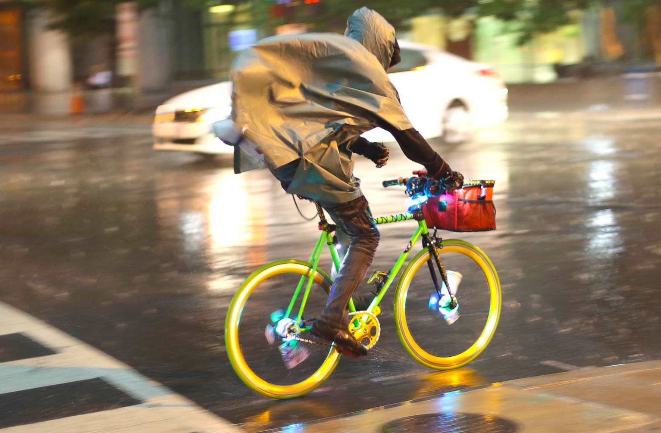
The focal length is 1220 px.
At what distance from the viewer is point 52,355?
700 centimetres

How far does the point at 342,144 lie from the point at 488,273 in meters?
1.34

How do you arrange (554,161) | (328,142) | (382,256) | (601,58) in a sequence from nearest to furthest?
(328,142)
(382,256)
(554,161)
(601,58)

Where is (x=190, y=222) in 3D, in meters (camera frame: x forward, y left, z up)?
(12.28, 1.40, -0.05)

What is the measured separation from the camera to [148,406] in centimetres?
591

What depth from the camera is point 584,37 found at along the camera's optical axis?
160ft

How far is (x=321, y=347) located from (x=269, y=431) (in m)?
0.74

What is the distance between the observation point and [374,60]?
18.0 ft

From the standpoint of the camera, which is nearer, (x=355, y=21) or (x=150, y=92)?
(x=355, y=21)

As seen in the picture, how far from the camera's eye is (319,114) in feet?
18.1

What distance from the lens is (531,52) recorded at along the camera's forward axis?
45.1 m

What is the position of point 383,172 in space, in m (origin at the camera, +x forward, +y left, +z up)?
(16.62, -0.73, 0.60)

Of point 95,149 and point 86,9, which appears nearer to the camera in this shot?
point 95,149

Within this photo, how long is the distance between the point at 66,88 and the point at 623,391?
47836 millimetres

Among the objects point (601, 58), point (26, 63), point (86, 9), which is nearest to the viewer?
point (86, 9)

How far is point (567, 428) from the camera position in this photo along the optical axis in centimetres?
500

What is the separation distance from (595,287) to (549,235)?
87.7 inches

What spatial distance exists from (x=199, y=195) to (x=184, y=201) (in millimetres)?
596

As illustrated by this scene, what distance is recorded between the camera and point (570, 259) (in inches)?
374

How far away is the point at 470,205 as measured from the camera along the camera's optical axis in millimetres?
5941

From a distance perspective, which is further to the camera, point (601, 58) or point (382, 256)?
point (601, 58)

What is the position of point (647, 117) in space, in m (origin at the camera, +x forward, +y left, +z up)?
(26.72, -7.02, 2.19)

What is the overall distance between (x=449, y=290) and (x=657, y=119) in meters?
20.2
